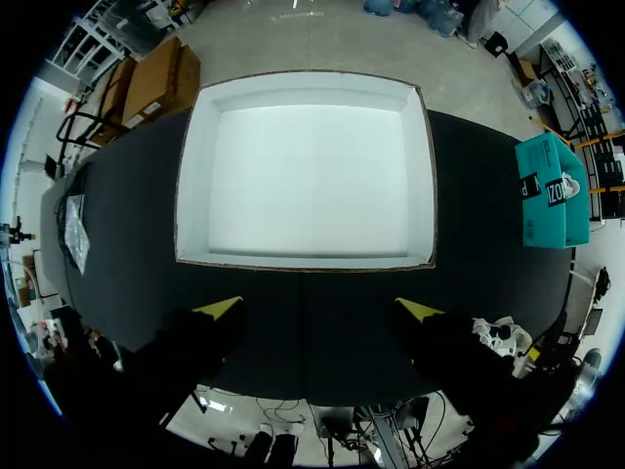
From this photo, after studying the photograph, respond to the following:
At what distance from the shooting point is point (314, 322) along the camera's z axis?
1.173 feet

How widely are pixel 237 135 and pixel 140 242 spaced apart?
34.5 cm

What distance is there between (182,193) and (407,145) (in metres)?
0.39

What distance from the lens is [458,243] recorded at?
0.35 m

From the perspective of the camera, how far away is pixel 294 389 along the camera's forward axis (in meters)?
0.36

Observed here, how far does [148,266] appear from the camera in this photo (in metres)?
0.36

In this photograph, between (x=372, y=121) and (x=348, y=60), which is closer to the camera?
(x=372, y=121)

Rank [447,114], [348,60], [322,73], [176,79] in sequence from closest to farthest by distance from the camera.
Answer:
1. [322,73]
2. [447,114]
3. [176,79]
4. [348,60]

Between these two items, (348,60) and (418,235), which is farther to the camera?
(348,60)

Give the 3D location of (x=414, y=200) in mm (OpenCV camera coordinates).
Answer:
(163, -49, 315)

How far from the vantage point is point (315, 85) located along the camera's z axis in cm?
28.4

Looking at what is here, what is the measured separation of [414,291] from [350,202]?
21.2cm

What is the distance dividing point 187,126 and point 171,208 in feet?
0.62

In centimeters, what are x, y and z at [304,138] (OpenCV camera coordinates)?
(-2.2, -16.6, 34.5)

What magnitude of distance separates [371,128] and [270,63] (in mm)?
1331

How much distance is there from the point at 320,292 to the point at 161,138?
0.50m

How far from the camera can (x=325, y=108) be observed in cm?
34.3

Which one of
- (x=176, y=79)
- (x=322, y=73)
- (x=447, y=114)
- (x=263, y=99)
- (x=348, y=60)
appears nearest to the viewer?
(x=322, y=73)

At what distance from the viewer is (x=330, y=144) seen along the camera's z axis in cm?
34.5

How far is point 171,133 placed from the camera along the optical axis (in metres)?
0.35

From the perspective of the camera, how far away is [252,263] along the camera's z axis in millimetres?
264

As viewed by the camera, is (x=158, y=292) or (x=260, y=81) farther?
(x=158, y=292)

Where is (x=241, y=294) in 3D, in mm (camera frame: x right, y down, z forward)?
(-141, 121, 357)
